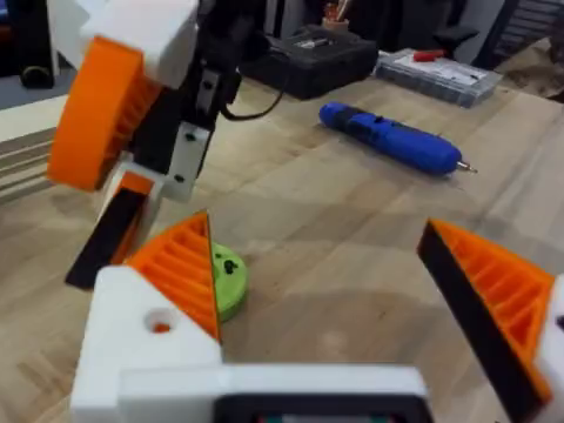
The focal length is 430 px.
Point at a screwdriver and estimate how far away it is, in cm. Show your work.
Pixel: (420, 148)
Endpoints: (320, 115), (475, 169)
Span in the image = sqrt((475 - 320)^2 + (169 - 115)^2) = 164 px
Actual span ≈ 22.0 cm
Distance from the camera = focal length * actual span / span in the image = 430 * 22.0 / 164 = 57.7 cm
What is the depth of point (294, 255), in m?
0.42
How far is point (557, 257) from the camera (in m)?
0.45
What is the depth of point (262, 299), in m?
0.38
